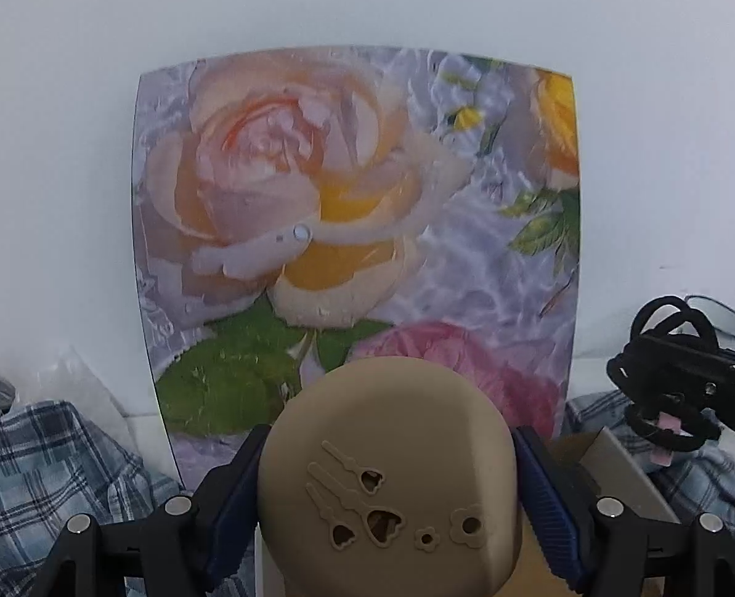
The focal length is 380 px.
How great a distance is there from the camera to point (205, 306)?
8.43 inches

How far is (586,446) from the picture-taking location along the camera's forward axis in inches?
8.95

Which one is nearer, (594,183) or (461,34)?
(461,34)

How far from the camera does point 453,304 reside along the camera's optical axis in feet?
0.758

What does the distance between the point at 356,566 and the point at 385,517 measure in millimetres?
15

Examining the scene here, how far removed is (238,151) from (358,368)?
162 mm

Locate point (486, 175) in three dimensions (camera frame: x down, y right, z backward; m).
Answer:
(-0.078, 0.073, -0.220)

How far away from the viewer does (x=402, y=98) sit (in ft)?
0.676

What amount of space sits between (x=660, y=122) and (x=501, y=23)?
21.7cm

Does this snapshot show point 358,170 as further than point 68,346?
No

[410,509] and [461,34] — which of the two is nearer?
[410,509]

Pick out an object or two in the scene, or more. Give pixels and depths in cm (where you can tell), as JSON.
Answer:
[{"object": "black ties", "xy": [670, 321]}, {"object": "blue plaid cloth", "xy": [44, 486]}, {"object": "floral rose panel", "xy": [358, 233], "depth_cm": 21.7}]

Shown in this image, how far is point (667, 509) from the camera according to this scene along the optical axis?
15.2 cm

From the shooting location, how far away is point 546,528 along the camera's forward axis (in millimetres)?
71

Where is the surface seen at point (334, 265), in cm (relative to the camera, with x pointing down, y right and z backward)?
(-1.9, -1.9, -21.9)

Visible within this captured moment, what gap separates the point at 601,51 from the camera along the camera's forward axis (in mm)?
247

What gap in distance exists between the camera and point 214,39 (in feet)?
0.664

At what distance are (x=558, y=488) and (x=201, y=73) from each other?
0.266 metres
